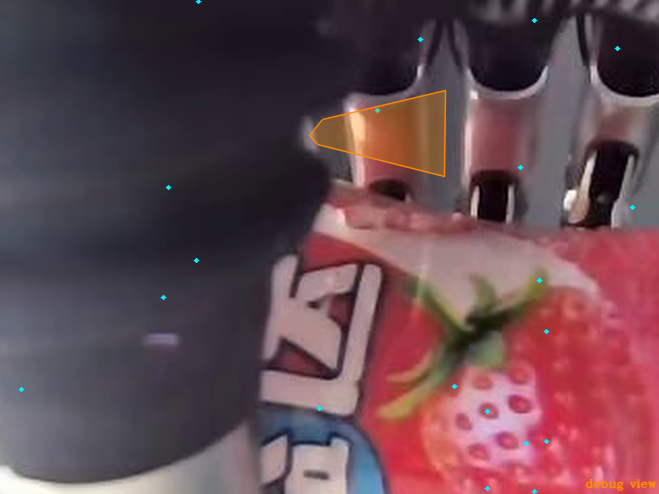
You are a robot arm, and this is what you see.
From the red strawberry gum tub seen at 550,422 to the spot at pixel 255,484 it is 0.044 m.
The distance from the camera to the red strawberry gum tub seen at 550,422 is 0.087 m.
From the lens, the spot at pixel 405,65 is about 0.129 m away.
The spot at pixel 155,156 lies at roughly 0.050 m from the camera.
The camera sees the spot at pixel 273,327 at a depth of 0.093 m.
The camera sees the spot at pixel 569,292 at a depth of 0.093 m.
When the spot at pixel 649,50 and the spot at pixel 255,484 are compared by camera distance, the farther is the spot at pixel 649,50.
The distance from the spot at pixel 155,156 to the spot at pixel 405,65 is 0.089 m.
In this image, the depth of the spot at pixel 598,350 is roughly 0.089 m.
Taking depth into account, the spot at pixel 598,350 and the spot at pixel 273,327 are 0.048 m apart.
